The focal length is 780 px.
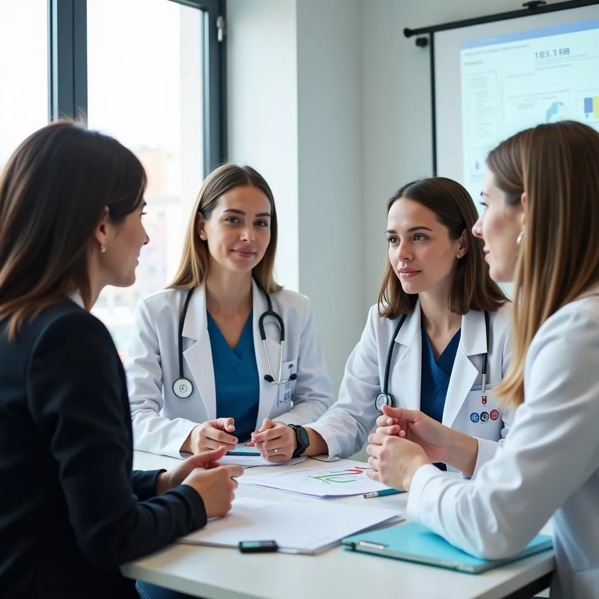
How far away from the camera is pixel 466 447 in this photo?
159 cm

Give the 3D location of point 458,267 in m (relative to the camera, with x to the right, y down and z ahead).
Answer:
(0.45, -0.09, 2.18)

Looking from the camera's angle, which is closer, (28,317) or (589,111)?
(28,317)

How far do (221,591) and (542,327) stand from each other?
1.96ft

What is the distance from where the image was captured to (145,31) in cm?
328

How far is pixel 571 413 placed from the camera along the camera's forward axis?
1.08m

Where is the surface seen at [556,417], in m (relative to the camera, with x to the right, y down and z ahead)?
(0.36, 0.17, 1.09)

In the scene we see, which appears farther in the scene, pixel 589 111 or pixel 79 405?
pixel 589 111

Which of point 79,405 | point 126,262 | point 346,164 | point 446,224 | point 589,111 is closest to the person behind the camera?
point 79,405

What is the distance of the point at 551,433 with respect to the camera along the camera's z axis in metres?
1.09

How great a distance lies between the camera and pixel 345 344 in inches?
145

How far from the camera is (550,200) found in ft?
3.94

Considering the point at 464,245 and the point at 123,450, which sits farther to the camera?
the point at 464,245

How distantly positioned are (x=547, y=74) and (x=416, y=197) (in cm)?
140

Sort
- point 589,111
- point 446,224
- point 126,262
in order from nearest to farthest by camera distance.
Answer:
point 126,262, point 446,224, point 589,111

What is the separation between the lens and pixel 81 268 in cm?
125

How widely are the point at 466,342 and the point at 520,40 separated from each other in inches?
68.6

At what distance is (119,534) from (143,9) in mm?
2649

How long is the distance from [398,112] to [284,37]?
0.63 meters

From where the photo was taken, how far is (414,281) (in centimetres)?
211

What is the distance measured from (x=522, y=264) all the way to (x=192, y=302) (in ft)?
4.26

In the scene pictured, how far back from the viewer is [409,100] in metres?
3.57

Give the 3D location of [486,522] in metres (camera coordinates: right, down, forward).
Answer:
(0.26, 0.32, 1.10)
